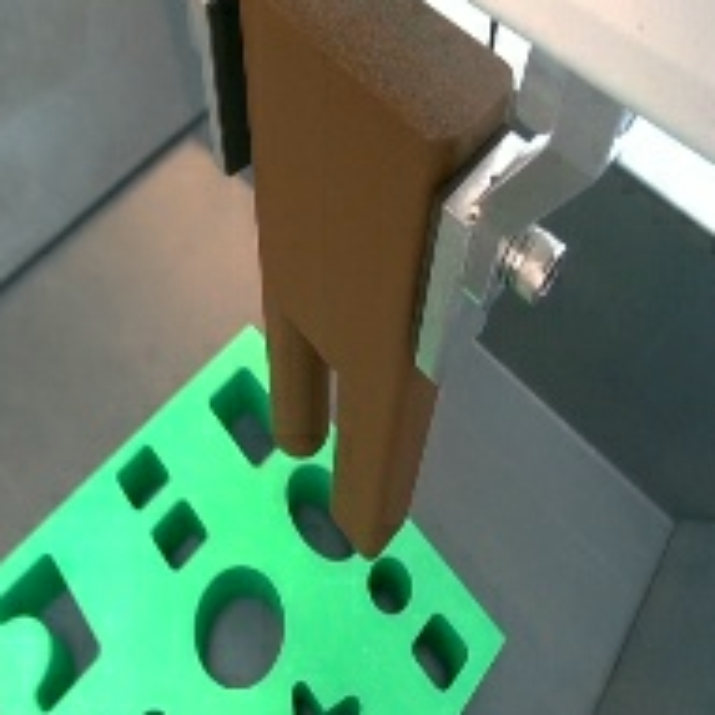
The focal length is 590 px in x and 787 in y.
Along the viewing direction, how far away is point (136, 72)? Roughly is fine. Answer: 53 centimeters
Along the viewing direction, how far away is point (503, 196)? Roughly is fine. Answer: 10 centimeters
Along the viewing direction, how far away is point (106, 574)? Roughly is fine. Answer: 34 centimeters
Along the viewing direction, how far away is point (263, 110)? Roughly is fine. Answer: 14 centimeters
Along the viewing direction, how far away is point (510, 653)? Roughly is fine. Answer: 40 centimeters
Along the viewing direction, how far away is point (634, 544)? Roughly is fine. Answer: 44 centimeters
